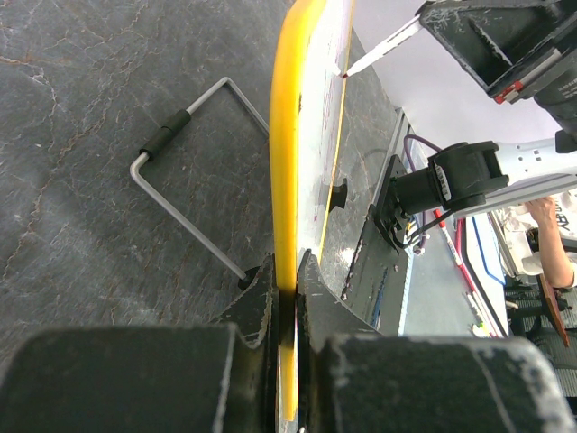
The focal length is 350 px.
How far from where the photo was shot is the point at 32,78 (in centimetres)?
18.4

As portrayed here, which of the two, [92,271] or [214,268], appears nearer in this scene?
[92,271]

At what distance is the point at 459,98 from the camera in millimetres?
724

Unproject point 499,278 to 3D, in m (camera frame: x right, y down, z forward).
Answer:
(0.605, 0.179, 1.030)

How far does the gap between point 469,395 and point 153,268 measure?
20.5 cm

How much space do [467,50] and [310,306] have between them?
0.897 ft

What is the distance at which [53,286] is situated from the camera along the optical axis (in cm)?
16.6

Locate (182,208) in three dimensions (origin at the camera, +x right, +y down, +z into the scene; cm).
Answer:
(-7.5, -0.6, 23.8)

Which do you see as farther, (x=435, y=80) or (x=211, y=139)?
(x=435, y=80)

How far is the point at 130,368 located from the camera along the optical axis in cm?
3.2

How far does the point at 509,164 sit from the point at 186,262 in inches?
17.59

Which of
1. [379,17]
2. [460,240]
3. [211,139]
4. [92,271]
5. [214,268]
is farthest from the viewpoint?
[460,240]

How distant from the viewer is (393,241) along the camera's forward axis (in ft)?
1.62

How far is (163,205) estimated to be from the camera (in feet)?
0.74

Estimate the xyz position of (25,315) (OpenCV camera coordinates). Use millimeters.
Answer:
(-119, 43, 155)

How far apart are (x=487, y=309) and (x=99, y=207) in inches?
34.25

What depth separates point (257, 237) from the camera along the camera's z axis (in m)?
0.29

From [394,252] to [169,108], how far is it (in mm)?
363

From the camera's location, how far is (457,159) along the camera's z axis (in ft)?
1.52

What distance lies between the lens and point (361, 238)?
0.44m

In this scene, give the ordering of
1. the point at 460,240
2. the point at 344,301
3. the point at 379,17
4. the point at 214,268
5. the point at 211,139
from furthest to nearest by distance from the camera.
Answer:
the point at 460,240 > the point at 379,17 > the point at 344,301 > the point at 211,139 > the point at 214,268

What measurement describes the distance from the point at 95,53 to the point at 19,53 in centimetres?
4.3

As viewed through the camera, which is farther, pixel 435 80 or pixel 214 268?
pixel 435 80
